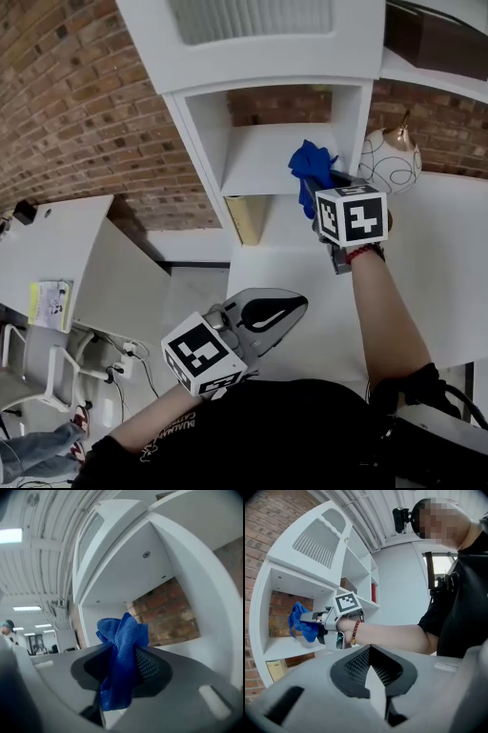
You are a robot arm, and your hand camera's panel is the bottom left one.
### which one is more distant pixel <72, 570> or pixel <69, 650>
Pixel <69, 650>

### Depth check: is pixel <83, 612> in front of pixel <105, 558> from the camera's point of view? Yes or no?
No

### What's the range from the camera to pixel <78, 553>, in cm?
Around 23.3 cm

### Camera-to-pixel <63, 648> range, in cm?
Around 150.6 cm

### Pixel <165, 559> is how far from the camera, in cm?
Around 11.7 cm

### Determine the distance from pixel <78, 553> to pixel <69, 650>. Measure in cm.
Around 226.4 cm

